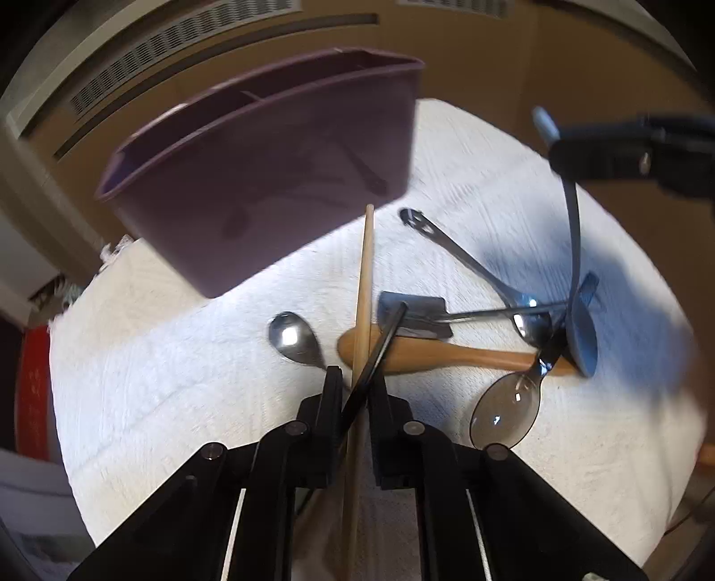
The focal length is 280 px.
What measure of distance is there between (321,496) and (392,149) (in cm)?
20.5

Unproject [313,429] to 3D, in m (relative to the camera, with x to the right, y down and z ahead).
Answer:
(-0.013, 0.039, 0.079)

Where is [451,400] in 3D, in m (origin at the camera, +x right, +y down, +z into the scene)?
(0.050, 0.051, 0.133)

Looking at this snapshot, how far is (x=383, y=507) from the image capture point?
0.110 m

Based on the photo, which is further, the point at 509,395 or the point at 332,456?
the point at 509,395

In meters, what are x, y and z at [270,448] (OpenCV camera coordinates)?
(-0.024, 0.040, 0.067)

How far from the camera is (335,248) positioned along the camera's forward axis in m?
0.183

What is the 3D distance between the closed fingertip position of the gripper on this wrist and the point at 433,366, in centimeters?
4.1

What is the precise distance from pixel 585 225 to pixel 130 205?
334mm

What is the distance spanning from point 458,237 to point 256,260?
138mm

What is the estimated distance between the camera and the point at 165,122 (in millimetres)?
116

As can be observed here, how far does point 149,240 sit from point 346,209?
0.415 feet

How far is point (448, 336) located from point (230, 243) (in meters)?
0.136

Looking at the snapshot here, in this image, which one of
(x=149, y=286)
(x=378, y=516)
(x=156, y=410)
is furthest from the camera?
(x=149, y=286)

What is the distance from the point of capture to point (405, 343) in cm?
13.8

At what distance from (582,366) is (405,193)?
0.176 meters

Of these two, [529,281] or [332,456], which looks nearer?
[332,456]

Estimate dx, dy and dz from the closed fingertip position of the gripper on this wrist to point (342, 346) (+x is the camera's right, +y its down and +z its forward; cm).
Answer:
(-0.7, -1.2, 1.6)

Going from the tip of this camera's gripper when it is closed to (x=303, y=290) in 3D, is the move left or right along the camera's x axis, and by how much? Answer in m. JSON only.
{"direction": "left", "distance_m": 0.033}

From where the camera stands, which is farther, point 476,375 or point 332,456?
point 476,375

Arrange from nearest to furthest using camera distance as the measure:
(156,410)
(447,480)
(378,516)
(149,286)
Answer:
(447,480), (378,516), (156,410), (149,286)

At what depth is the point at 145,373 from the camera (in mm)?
149

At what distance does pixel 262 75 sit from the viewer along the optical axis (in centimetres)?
13.0

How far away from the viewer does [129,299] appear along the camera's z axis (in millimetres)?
179

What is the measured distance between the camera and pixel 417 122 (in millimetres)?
260

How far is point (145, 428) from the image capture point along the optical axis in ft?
0.430

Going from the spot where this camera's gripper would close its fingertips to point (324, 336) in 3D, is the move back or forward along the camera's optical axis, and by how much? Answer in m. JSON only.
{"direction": "forward", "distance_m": 0.024}
